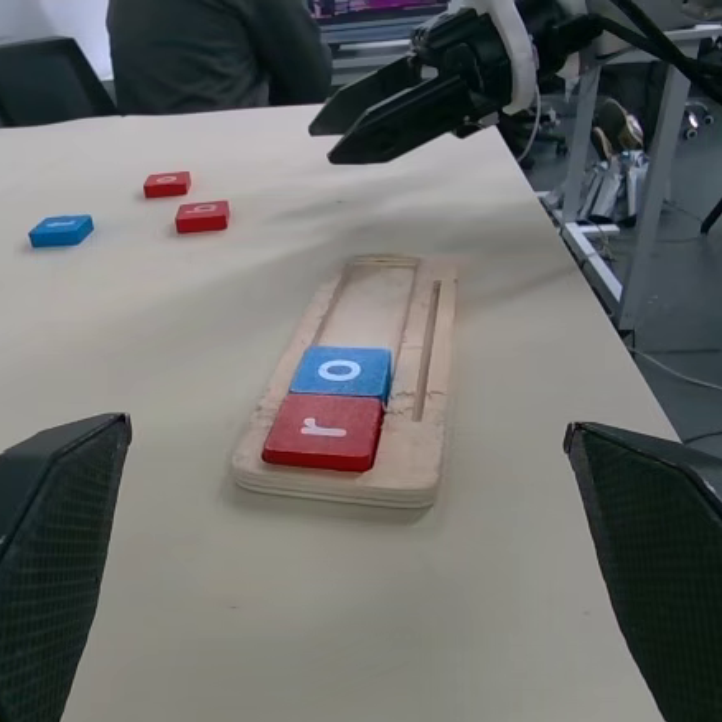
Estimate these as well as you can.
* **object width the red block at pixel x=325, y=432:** 3 cm
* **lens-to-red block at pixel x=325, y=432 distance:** 19 cm
